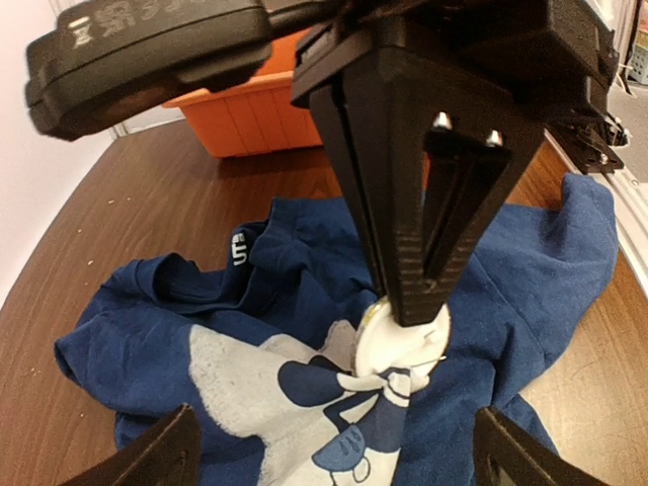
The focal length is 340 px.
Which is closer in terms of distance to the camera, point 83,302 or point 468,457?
point 468,457

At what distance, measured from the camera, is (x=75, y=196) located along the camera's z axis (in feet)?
1.424

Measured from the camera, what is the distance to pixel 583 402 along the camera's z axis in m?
0.165

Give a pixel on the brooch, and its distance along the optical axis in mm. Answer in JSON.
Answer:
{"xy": [376, 342], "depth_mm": 107}

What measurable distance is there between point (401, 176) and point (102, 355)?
0.198 metres

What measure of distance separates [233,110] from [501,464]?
14.09 inches

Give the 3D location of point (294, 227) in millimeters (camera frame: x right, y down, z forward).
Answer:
(-31, -21, 277)

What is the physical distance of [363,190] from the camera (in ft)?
0.318

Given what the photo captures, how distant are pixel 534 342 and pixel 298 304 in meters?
0.153

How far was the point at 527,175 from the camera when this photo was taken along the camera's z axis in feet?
1.017

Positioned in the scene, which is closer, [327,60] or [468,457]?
[327,60]

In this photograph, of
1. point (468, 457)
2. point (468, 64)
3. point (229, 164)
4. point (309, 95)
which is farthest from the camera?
point (229, 164)

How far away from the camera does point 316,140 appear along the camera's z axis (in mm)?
365

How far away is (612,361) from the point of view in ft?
0.576

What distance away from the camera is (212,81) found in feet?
0.206

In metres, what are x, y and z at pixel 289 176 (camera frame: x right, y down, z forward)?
(-0.047, -0.081, 0.356)

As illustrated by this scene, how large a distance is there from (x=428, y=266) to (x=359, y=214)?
0.029 metres

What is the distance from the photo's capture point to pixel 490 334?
17.9 cm
